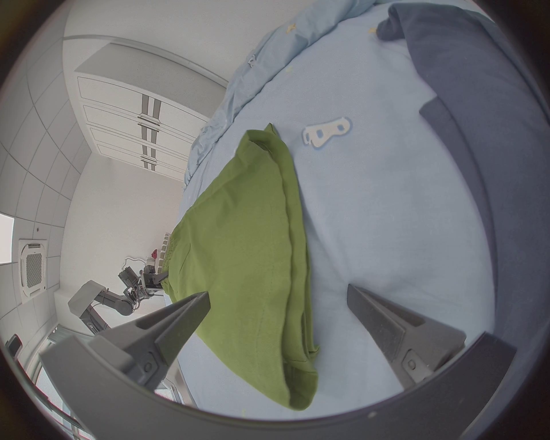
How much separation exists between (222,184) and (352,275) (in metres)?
0.182

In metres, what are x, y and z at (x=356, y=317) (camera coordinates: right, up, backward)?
(0.047, -0.056, -0.070)

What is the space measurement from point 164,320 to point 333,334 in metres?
0.094

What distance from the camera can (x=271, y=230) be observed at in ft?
0.449

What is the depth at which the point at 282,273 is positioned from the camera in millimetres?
113

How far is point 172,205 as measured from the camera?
2.795m

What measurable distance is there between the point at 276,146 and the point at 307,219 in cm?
8.5

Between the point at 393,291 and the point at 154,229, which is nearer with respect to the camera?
the point at 393,291

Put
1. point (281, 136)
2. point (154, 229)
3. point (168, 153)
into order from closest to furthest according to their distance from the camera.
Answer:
point (281, 136) → point (168, 153) → point (154, 229)

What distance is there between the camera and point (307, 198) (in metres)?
0.122

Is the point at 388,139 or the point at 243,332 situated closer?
the point at 388,139

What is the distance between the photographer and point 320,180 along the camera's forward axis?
116 millimetres

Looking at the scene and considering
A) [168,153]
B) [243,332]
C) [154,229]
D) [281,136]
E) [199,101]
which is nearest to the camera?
[243,332]

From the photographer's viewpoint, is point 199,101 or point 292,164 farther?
point 199,101

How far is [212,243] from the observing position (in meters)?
0.222

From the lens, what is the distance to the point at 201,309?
0.078m

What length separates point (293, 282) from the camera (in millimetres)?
105

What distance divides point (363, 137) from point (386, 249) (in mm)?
82

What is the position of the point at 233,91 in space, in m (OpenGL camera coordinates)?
(-0.142, 0.449, -0.407)

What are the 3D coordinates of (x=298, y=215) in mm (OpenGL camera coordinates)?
(20, 4, -122)

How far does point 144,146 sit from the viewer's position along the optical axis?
1.311m

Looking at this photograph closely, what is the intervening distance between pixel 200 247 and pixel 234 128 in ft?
1.181

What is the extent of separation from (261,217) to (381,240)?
0.109m
